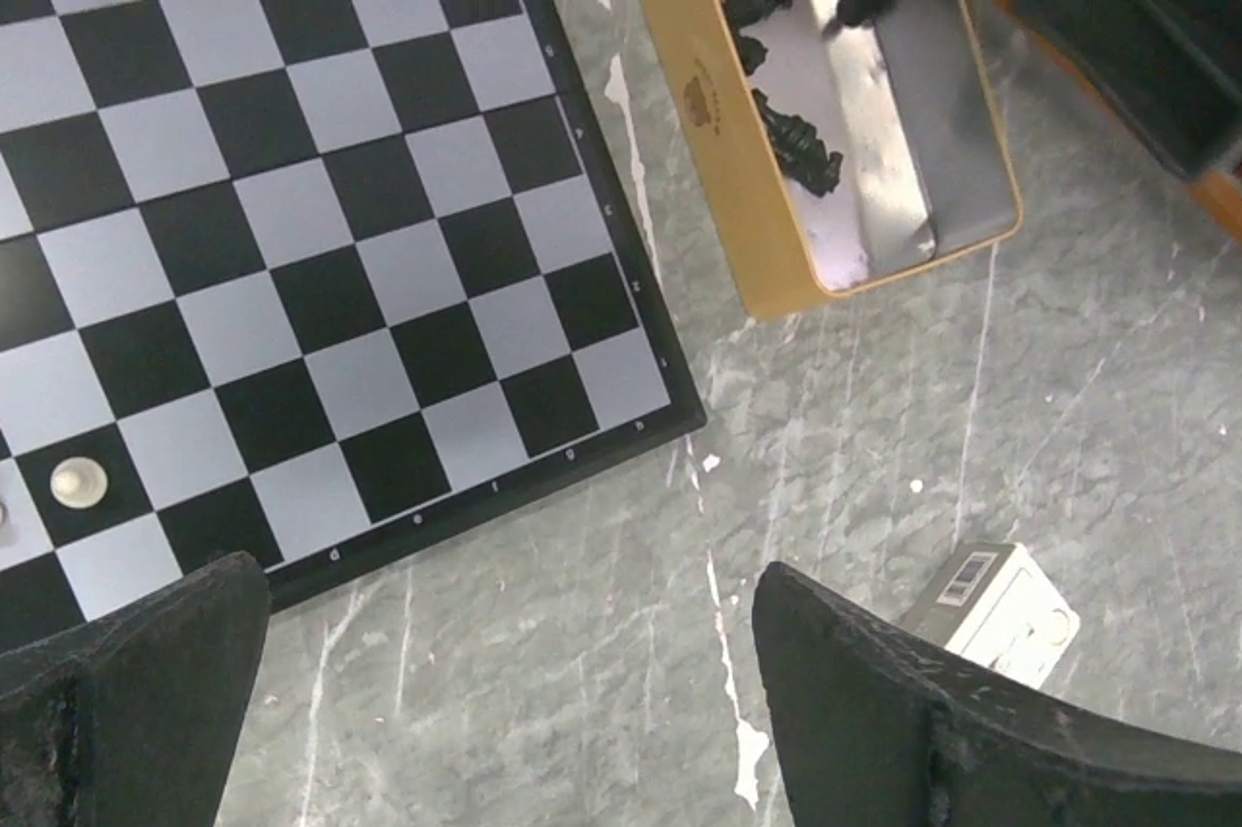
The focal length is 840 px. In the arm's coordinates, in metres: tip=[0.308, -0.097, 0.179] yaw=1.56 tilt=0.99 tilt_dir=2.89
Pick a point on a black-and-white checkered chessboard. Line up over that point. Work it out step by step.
Black-and-white checkered chessboard: pixel (208, 243)
Where the gripper would land: (377, 543)
Error right in the picture ≈ -0.059 m
Error up in the picture ≈ 0.100 m
Picture right, in the arm's axes = (cos(yaw), sin(yaw)) = (cos(1.56), sin(1.56)) = (0.011, 1.000)
Picture up, in the arm's axes = (-sin(yaw), cos(yaw)) = (-1.000, 0.011)
Move = error right × picture right + error up × picture up = -0.059 × (0.011, 1.000) + 0.100 × (-1.000, 0.011) = (-0.101, -0.058) m
New position = tip + move = (0.308, -0.097) + (-0.101, -0.058) = (0.207, -0.155) m
Length of the move = √((-0.101)² + (-0.058)²) = 0.116 m
Lined up before moving (within 0.02 m)? 0.116 ≥ 0.02, so no
